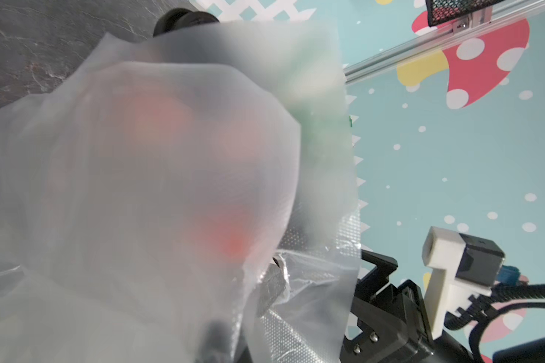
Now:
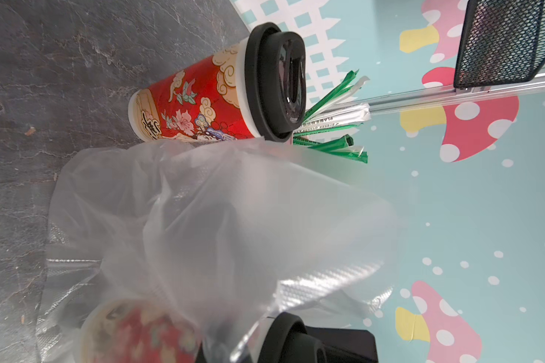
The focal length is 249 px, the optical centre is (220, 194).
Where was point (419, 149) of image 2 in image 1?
[423, 102]
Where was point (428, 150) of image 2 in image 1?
[433, 101]
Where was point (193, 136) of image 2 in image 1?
hidden
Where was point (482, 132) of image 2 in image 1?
[490, 67]
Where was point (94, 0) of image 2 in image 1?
[41, 30]
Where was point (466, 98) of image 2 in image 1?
[466, 35]
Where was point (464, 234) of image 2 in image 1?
[487, 183]
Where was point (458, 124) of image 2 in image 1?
[462, 66]
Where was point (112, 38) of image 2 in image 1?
[64, 61]
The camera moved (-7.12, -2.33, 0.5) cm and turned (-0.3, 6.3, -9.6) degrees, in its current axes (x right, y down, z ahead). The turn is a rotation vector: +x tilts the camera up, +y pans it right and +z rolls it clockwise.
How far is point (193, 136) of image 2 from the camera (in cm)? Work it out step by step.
In image 1: hidden, so can't triangulate
Depth by eye ≈ 24.6 cm
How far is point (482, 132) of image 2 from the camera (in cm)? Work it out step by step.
In image 1: (490, 67)
Lens distortion: small, but non-square pixels can throw off triangulation
Depth by eye ≈ 60.9 cm
